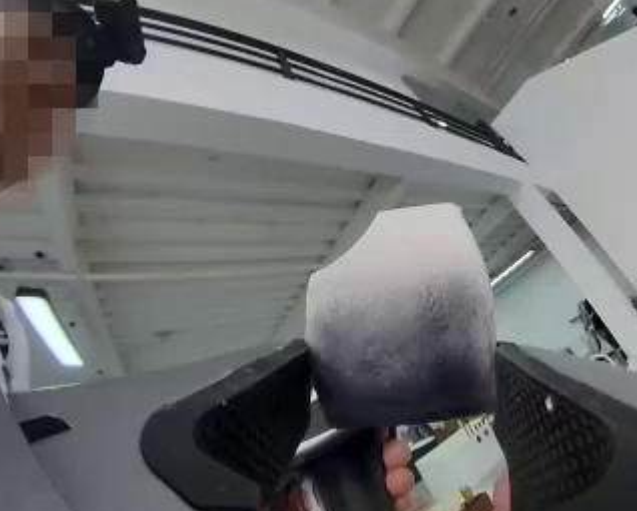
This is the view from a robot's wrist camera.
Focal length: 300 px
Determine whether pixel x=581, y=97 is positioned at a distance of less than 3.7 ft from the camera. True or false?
False

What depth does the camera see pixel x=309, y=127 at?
About 3.8 ft

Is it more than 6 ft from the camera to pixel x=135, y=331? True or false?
True

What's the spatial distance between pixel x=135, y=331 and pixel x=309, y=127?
About 8.0 ft

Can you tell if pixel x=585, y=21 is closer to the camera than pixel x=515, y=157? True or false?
False

